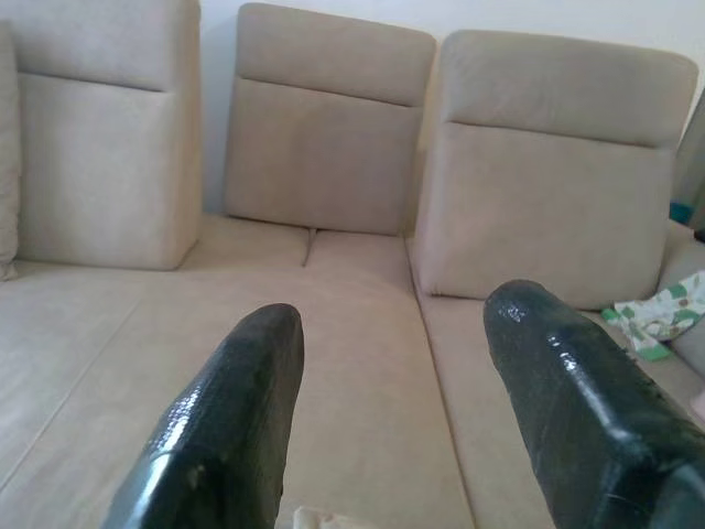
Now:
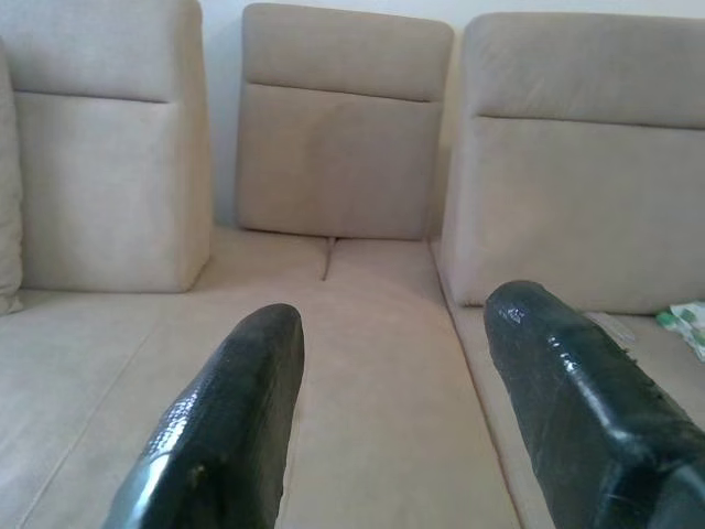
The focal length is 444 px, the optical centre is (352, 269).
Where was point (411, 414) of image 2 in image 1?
[374, 384]
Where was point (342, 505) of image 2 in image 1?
[308, 453]
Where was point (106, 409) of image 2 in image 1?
[98, 367]
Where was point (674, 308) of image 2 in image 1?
[617, 305]
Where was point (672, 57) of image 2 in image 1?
[624, 81]
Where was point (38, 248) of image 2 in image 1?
[34, 221]
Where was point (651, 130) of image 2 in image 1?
[604, 144]
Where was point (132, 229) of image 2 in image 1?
[126, 208]
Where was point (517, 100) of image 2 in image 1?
[486, 110]
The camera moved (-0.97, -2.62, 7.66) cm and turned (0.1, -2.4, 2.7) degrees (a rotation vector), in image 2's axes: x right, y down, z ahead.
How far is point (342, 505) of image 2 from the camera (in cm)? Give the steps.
In image 1: (308, 453)
Lens distortion: small
Corrected for the turn = (308, 453) rotated by (-0.1, 2.4, -2.7) degrees = (335, 455)
Disparity in y = 455 - 505 = -50 px
Pixels from centre = 455 - 269 = 186 px
Depth = (focal length * move down - pixels from centre * move ahead) / disparity = (444 * (-2.62) - 186 * 7.66) / (-50) = (-1163.28 - 1424.76) / (-50) = -2588.04 / (-50) = 51.8 cm
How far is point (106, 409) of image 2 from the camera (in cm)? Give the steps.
In image 1: (98, 367)
Lens distortion: small
Corrected for the turn = (98, 367) rotated by (-0.1, 2.4, -2.7) degrees = (127, 377)
Disparity in y = 377 - 409 = -32 px
Pixels from centre = 377 - 269 = 108 px
Depth = (focal length * move down - pixels from centre * move ahead) / disparity = (444 * (-2.62) - 108 * 7.66) / (-32) = (-1163.28 - 827.28) / (-32) = -1990.56 / (-32) = 62.2 cm
